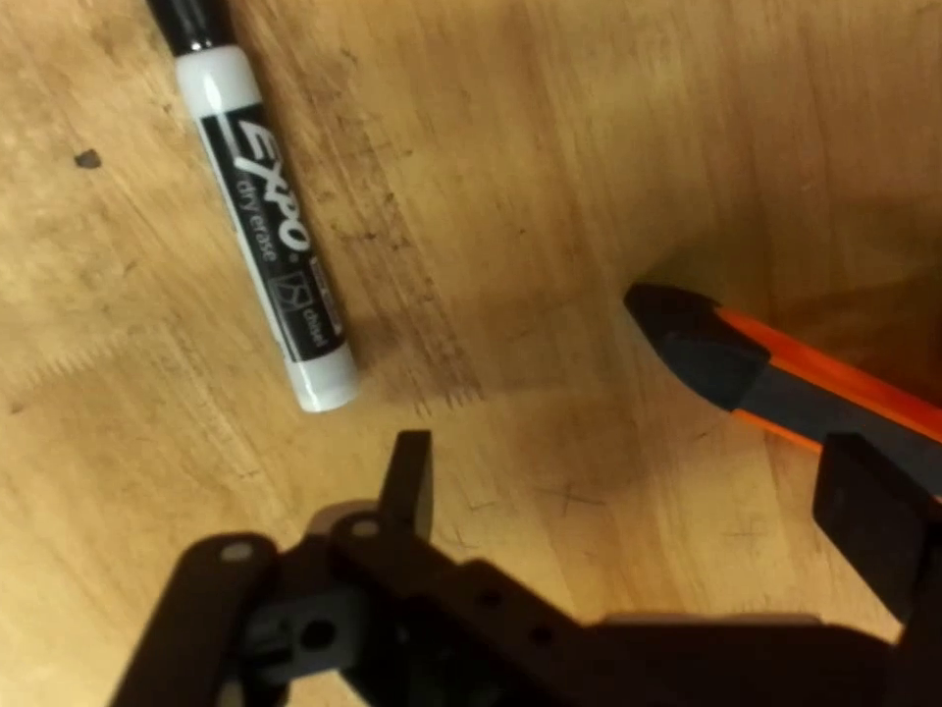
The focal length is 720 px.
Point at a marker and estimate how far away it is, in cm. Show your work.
Pixel: (274, 226)
Endpoints: (228, 209), (292, 185)
Apparent size = √((292 − 228)² + (209 − 185)²) = 68 px
Physical size ≈ 1.6 cm
Depth = focal length × physical size ÷ apparent size = 720 × 1.6 ÷ 68 = 16.9 cm
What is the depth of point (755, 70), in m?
0.185
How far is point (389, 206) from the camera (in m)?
0.193
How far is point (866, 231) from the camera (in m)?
0.204
